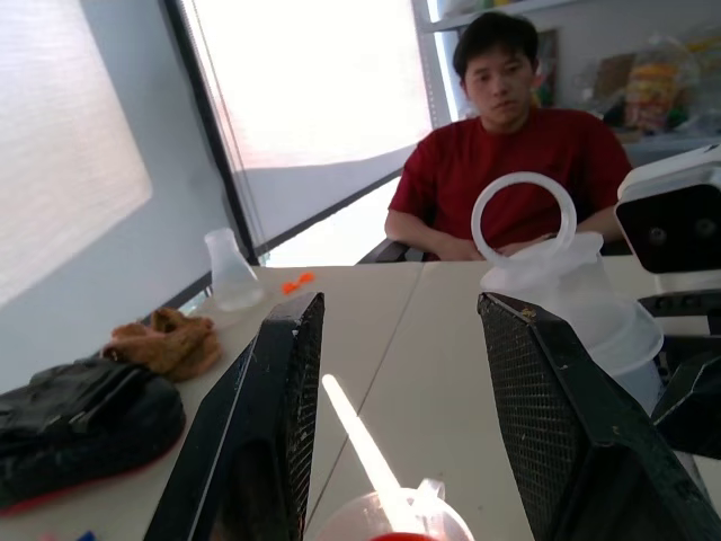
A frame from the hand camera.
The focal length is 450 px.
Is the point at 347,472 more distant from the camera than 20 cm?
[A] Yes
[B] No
[A] Yes
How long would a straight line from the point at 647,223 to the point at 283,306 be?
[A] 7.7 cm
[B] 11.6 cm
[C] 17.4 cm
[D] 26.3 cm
[C] 17.4 cm
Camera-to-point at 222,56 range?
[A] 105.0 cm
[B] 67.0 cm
[A] 105.0 cm
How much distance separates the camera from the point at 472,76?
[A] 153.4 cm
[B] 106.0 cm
[B] 106.0 cm
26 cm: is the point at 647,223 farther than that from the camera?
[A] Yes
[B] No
[B] No
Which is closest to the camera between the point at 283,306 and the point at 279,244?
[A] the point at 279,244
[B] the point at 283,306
[B] the point at 283,306
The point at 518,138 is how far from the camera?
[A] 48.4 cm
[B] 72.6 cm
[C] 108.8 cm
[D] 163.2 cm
[C] 108.8 cm
